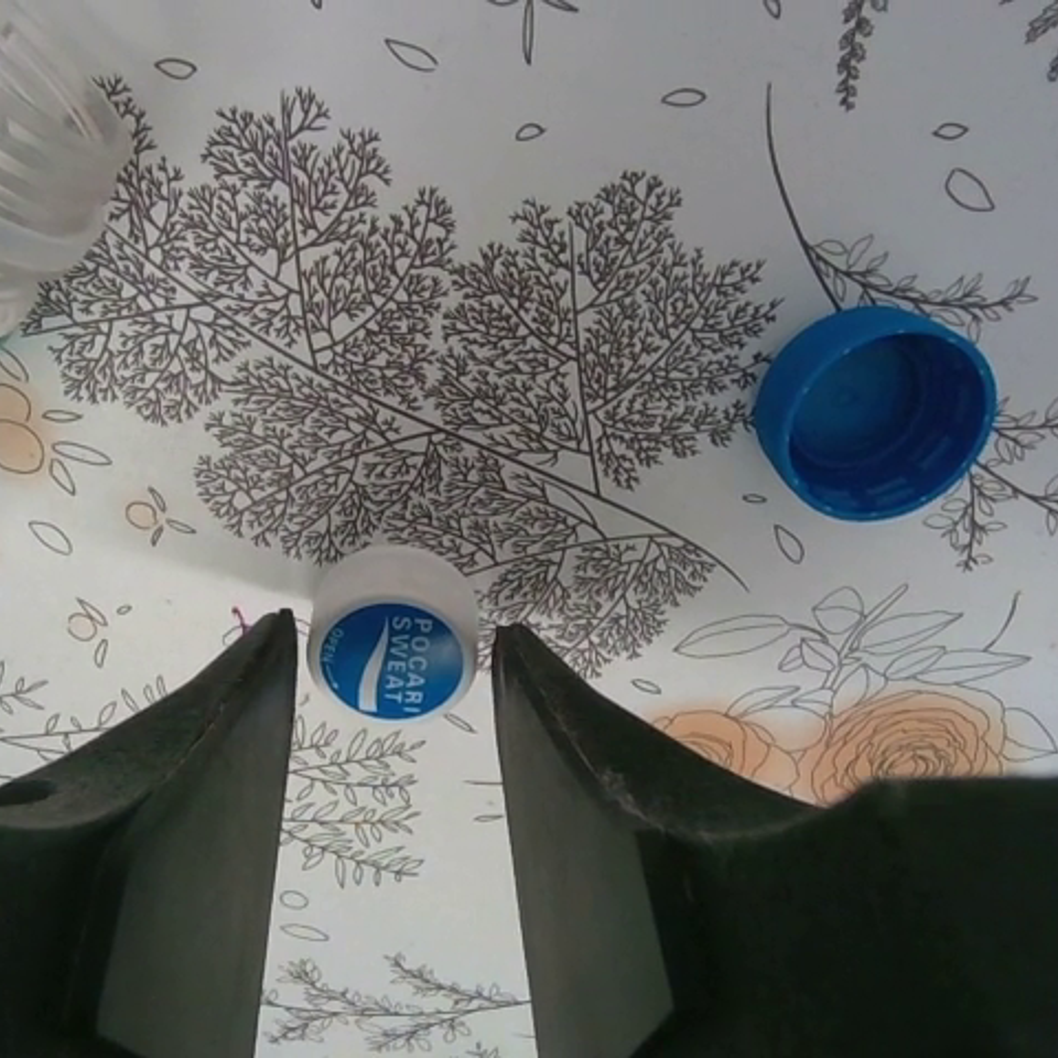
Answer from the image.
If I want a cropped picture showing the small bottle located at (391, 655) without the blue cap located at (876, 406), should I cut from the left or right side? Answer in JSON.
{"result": "right"}
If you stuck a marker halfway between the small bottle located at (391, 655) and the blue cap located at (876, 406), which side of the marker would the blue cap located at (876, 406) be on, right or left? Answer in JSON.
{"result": "right"}
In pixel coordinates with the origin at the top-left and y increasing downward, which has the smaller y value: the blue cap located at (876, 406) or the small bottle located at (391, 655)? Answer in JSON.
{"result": "the blue cap"}
